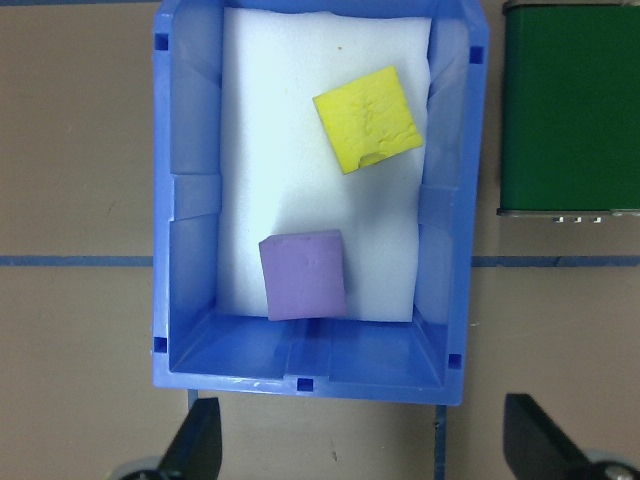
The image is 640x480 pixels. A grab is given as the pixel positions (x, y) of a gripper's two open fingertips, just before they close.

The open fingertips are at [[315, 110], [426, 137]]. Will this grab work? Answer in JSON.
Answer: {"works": false, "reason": "blocked"}

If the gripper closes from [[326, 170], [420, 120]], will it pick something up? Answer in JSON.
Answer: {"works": false, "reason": "blocked"}

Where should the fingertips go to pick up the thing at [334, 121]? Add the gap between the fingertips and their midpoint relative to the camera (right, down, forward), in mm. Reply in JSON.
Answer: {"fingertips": [[350, 72], [380, 179]], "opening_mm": 84, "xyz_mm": [32, -87, 355]}

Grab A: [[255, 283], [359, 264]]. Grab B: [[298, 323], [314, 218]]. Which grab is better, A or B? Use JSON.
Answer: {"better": "A", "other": "blocked"}

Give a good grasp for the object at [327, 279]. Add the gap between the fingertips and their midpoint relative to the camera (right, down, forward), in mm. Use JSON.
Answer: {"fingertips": [[256, 276], [356, 267]], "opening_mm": 80, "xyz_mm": [-14, 25, 369]}

